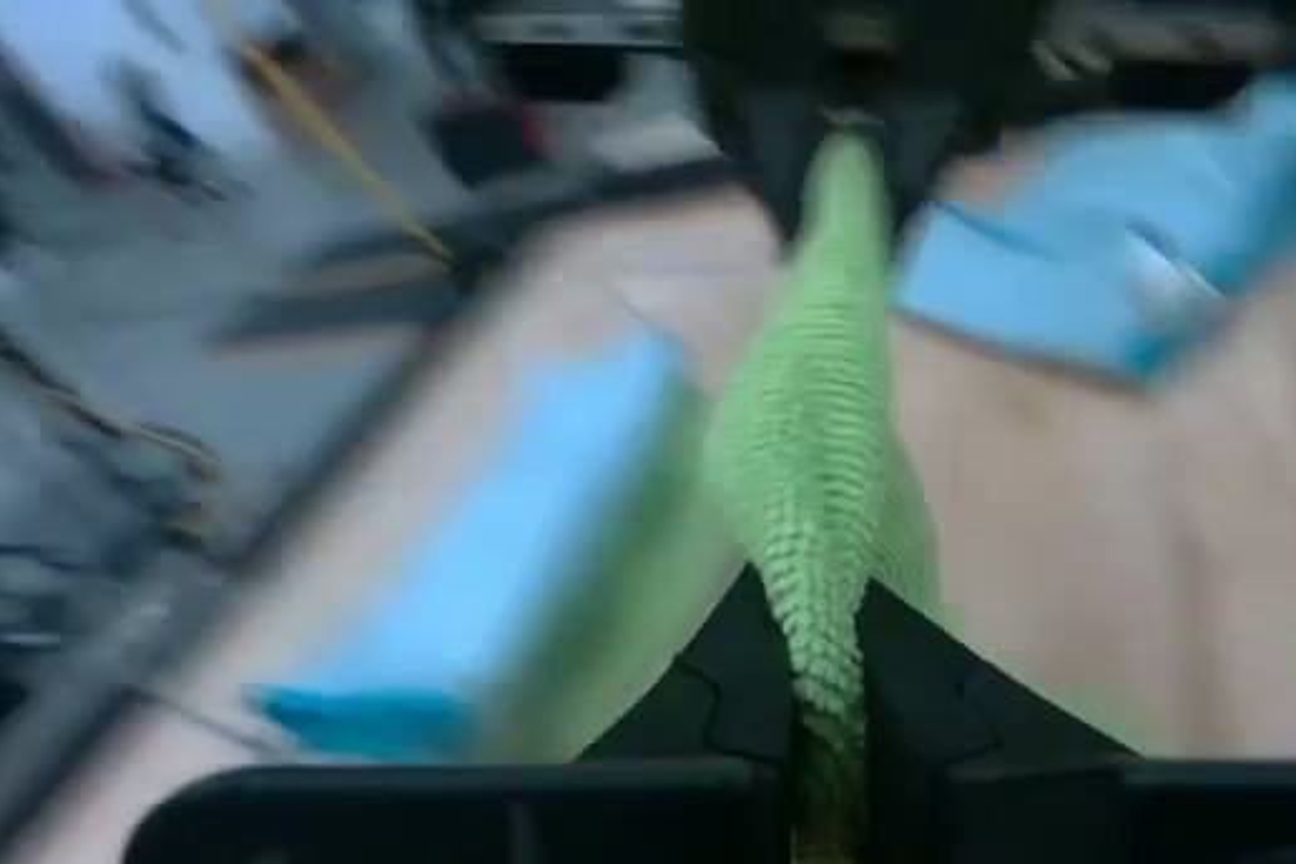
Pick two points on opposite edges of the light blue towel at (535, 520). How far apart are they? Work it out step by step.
Real span ≈ 20.1 cm
Edge pixels: (329, 751), (679, 360)
Apparent span = sqrt((679 - 329)^2 + (751 - 360)^2) = 525 px
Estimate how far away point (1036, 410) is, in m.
0.37
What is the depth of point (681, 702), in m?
0.07
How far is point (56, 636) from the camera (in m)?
2.13
